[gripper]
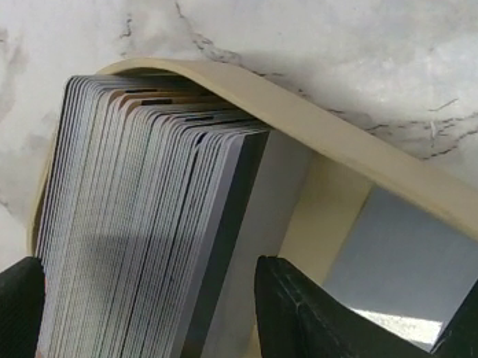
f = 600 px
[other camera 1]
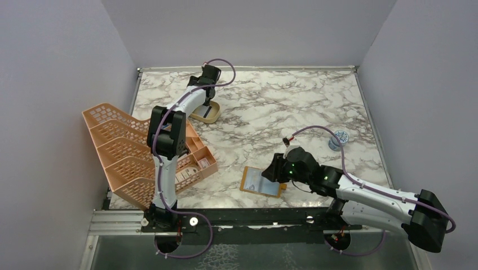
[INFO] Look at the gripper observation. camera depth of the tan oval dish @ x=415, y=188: 14 centimeters.
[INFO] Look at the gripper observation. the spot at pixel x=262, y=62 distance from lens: 19 centimeters.
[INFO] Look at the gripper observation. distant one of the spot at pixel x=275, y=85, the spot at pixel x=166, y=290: The spot at pixel x=275, y=85.
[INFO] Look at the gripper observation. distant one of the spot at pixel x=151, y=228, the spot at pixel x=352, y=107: The spot at pixel x=352, y=107.
